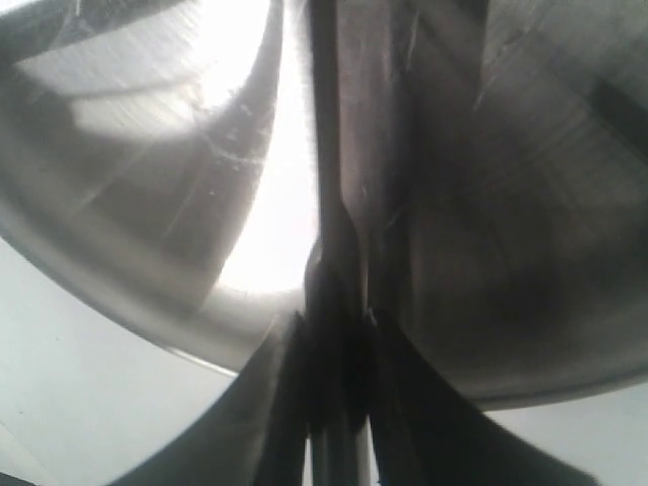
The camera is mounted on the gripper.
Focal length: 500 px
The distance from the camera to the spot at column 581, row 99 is 10 cm.
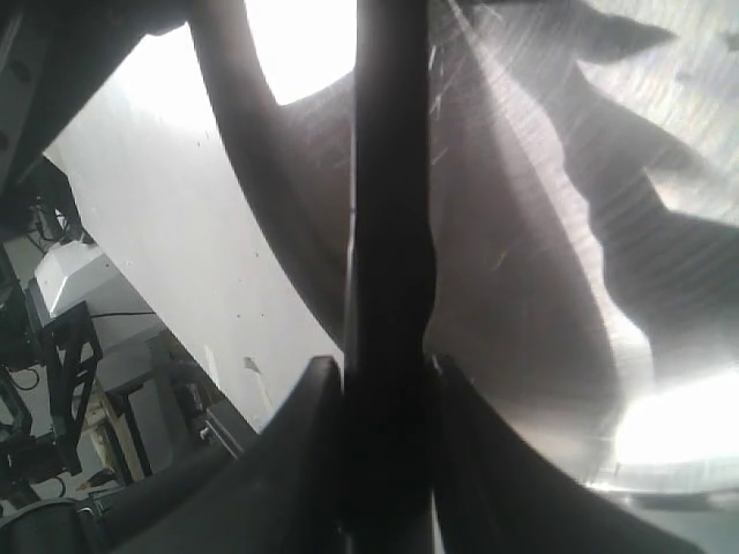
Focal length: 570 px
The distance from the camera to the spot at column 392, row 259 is 10 cm.
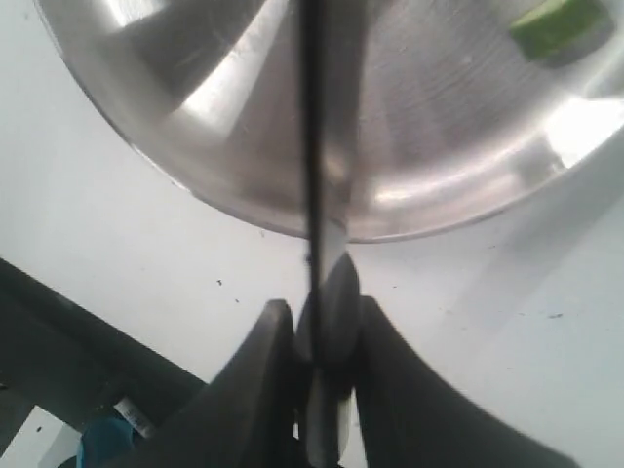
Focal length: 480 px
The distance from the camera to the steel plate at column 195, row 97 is 22 cm.
